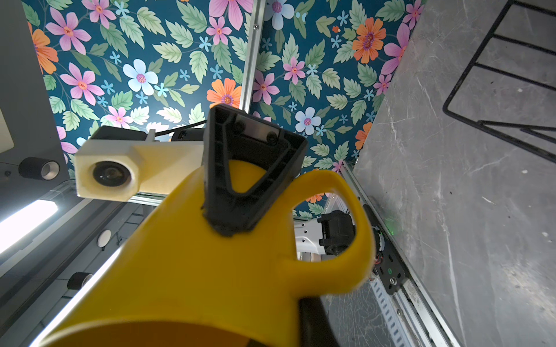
Q1. The spot at (392, 92) vs the spot at (521, 97): is the first one farther from the camera?
A1. yes

Q2. Quick one: depth of the spot at (363, 195)?
A2. 563 millimeters

Q3. I'm wondering how far the spot at (327, 95) is from the spot at (267, 37).
A3. 235 millimeters

Q4. From where this photo was taken, how far away is the spot at (267, 37)?
A4. 541 millimeters

Q5. Let me know the depth of the spot at (82, 94).
A5. 575 millimeters

Q6. Along the viewing direction, how far away is the spot at (348, 19)?
A6. 533 millimeters

